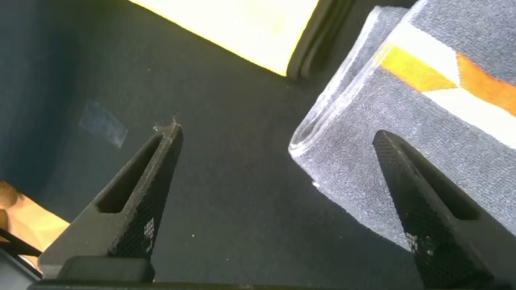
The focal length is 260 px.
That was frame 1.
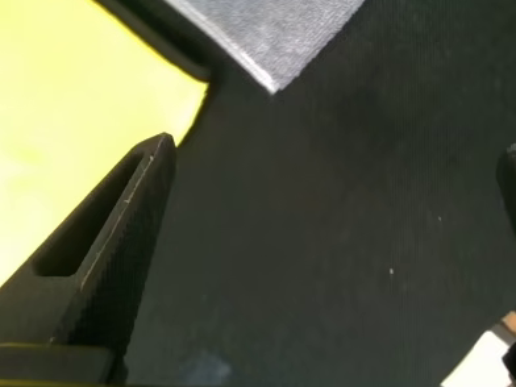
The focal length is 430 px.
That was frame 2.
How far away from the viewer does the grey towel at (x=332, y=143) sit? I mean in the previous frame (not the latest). about 0.187 m
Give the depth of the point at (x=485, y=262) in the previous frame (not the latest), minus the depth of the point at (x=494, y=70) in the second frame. -0.159 m
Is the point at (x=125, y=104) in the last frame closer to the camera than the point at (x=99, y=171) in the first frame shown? yes
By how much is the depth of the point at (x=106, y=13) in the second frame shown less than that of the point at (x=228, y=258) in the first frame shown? 0.047 m
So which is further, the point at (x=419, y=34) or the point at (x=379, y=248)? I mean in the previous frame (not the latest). the point at (x=379, y=248)
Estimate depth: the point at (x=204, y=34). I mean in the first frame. about 0.241 m
